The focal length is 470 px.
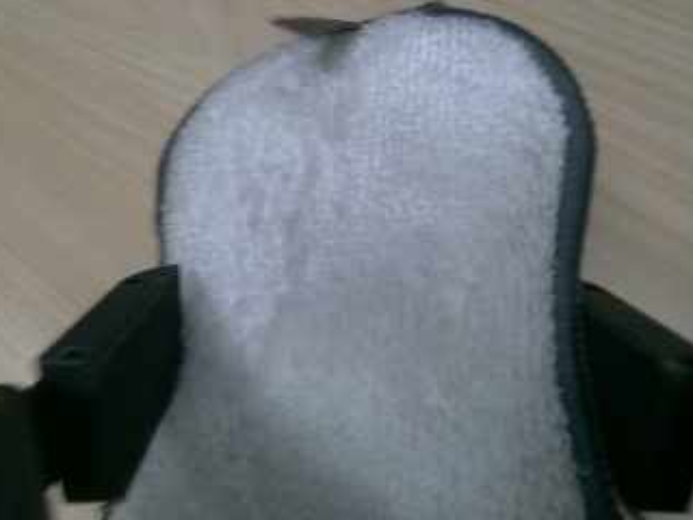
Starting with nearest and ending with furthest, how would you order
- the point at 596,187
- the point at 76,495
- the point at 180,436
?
the point at 76,495, the point at 180,436, the point at 596,187

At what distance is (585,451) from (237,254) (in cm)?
6.9

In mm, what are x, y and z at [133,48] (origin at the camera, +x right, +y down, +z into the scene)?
(-66, -65, 140)

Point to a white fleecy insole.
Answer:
[369,250]

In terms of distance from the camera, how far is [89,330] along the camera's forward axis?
66 mm

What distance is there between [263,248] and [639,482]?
0.071m

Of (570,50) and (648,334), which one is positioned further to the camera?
(570,50)

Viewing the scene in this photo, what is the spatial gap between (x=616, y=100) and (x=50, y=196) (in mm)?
158

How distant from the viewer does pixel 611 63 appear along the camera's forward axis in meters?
0.140

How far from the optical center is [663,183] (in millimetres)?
127

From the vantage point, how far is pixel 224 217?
97mm

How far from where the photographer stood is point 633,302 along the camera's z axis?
0.380ft

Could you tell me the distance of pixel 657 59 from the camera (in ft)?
0.462

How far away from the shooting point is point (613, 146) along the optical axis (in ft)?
0.429

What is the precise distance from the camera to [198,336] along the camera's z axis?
0.291ft

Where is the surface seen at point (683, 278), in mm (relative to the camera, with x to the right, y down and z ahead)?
(80, 4, 118)

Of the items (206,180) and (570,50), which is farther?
(570,50)

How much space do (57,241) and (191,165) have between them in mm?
47
